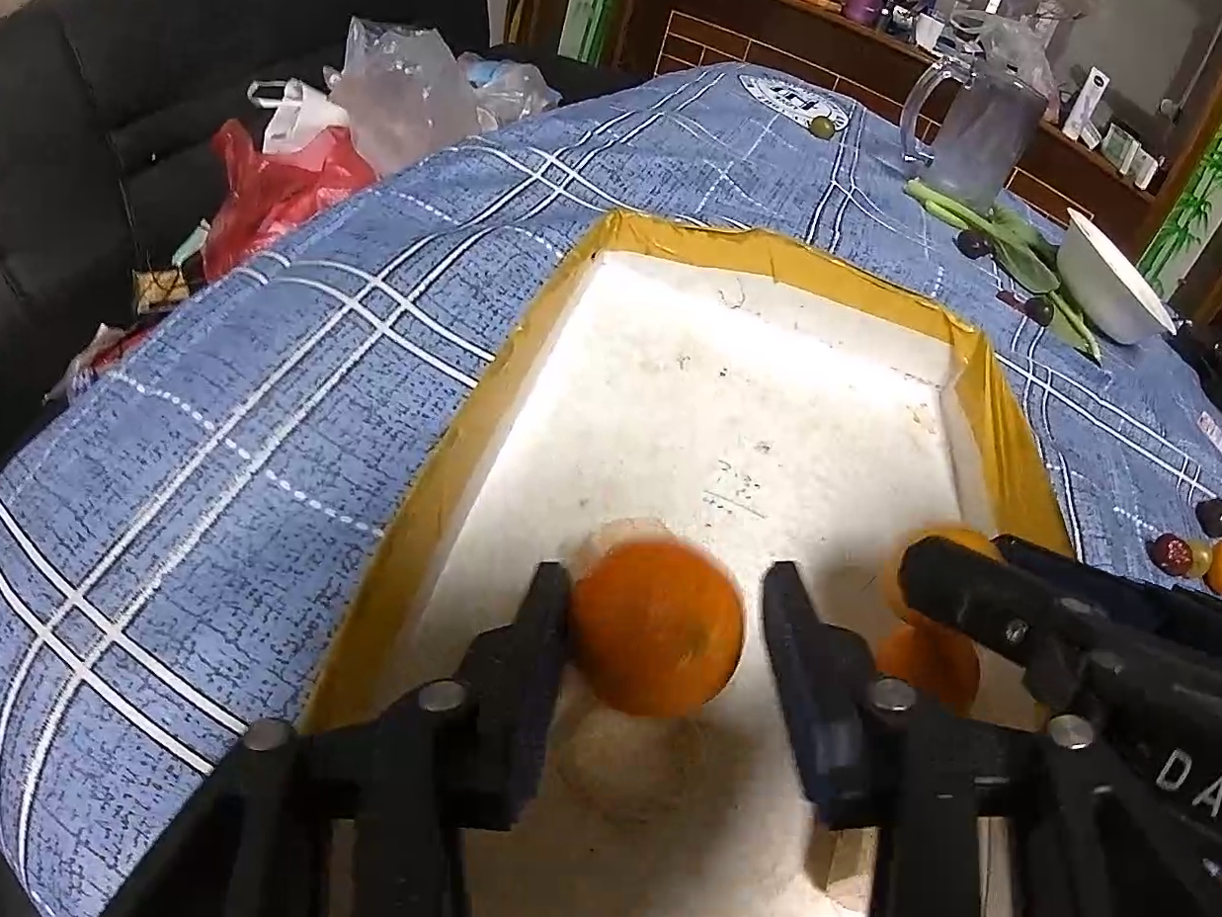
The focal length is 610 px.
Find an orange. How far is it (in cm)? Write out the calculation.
Position in the image: (657, 626)
Edges: (570, 626), (743, 626)
Span in pixels = 743 - 570 = 173 px
Actual span: about 3.1 cm
Depth = focal length * actual span / span in pixels = 610 * 3.1 / 173 = 10.9 cm
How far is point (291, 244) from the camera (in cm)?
21.7
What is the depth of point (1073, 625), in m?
0.086
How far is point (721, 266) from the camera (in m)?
0.261
